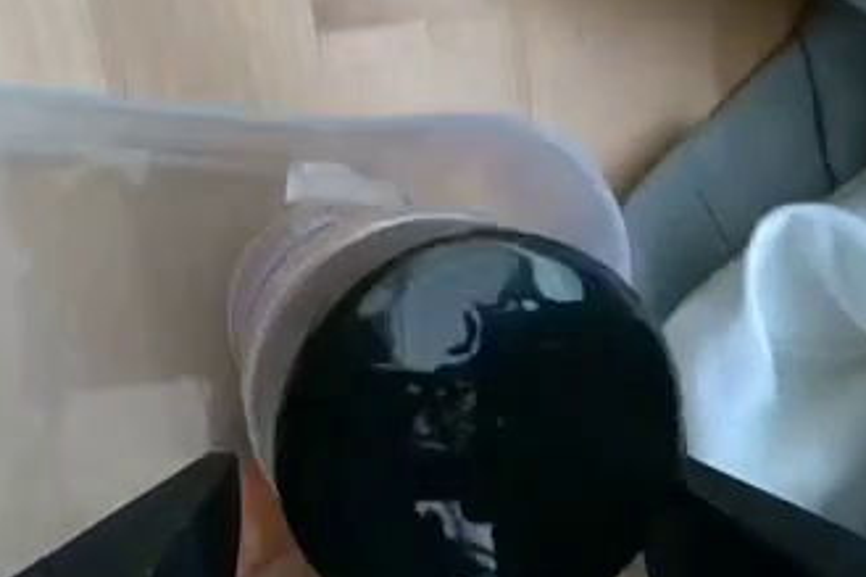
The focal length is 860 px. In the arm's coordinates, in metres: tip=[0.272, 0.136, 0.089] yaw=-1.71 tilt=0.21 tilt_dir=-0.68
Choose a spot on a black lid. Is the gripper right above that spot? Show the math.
Black lid: at (480, 438)
Spot straight below the gripper: (450, 485)
Gap right in the picture ~ -0.002 m
Gap up in the picture ~ 0.013 m
Picture right, in the arm's axes = (cos(yaw), sin(yaw)) = (cos(-1.71), sin(-1.71)) = (-0.139, -0.990)
Picture up, in the arm's axes = (-sin(yaw), cos(yaw)) = (0.990, -0.139)
Move = gap right * picture right + gap up * picture up = -0.002 * (-0.139, -0.990) + 0.013 * (0.990, -0.139) = (0.013, 0.000) m
New position = tip + move = (0.272, 0.136) + (0.013, 0.000) = (0.285, 0.136) m
Length of the move = sqrt(0.013**2 + 0.000**2) = 0.013 m
Lined up (within 0.02 m)? 0.013 < 0.02, so yes
